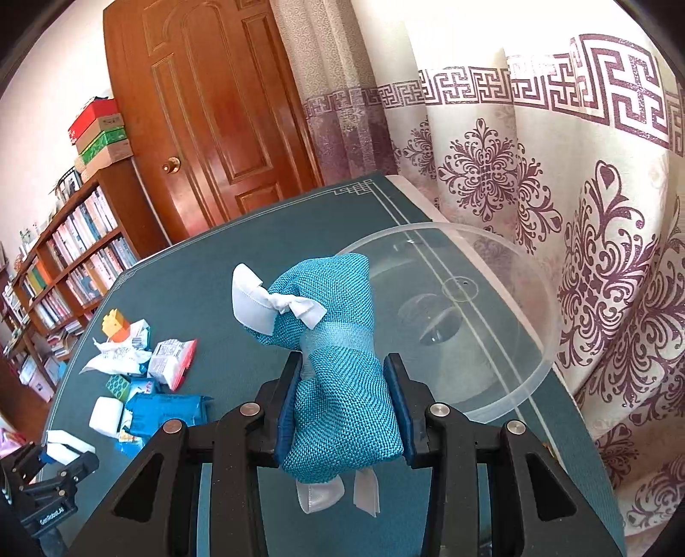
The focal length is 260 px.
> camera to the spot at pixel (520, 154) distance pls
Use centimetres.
About 17.6 centimetres from the camera.
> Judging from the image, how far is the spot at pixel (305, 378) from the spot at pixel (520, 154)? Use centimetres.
About 25.0 centimetres, straight-line.
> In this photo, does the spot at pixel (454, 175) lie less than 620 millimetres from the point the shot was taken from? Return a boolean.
True
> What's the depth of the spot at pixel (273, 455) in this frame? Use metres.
Somewhere near 0.062 metres.
